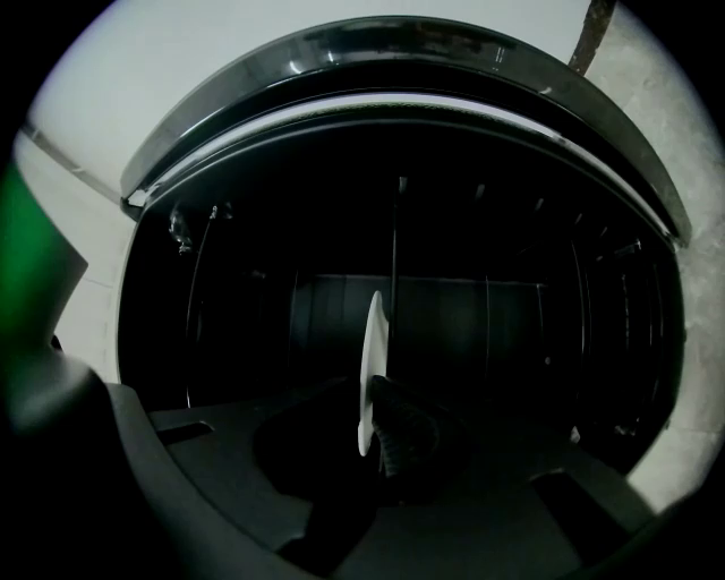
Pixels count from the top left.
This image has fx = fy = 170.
**Question:** Estimate depth: the spot at (258, 146).
[A] 1.4 inches
[B] 2.3 inches
[C] 3.6 inches
[D] 0.9 inches
**Answer:** C

**Question:** Compare the depth of the spot at (334, 299) and the spot at (237, 179); which is closer to the camera?
[A] the spot at (237, 179)
[B] the spot at (334, 299)
**Answer:** A

**Question:** what depth is the spot at (512, 321) at
[A] 50.6 inches
[B] 25.1 inches
[C] 102.1 inches
[D] 12.4 inches
**Answer:** D

**Question:** The spot at (237, 179) to the spot at (330, 304), how far?
[A] 18.1 inches
[B] 28.7 inches
[C] 11.4 inches
**Answer:** C

**Question:** The spot at (313, 314) is how far from the camera?
[A] 14.7 inches
[B] 20.7 inches
**Answer:** A

**Question:** Find the distance between the spot at (330, 304) and the camera.
[A] 36.6 inches
[B] 14.7 inches
[C] 23.2 inches
[D] 58.0 inches
**Answer:** B

**Question:** The spot at (435, 303) — depth?
[A] 13.7 inches
[B] 37.8 inches
[C] 22.7 inches
**Answer:** A

